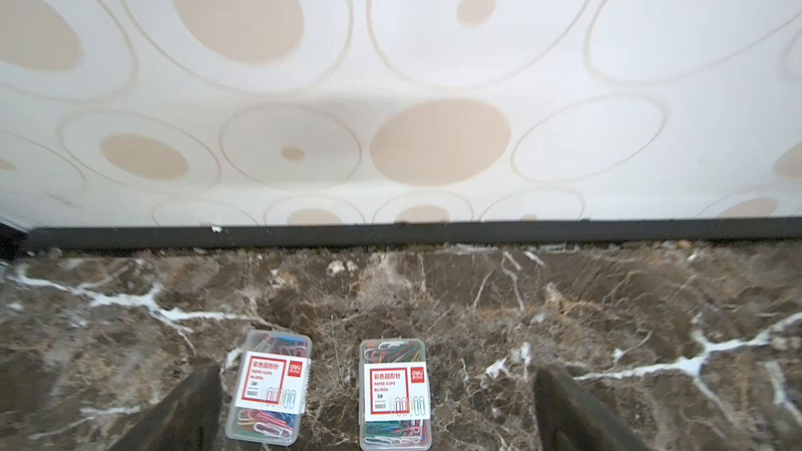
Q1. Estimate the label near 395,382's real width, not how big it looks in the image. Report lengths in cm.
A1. 4.8

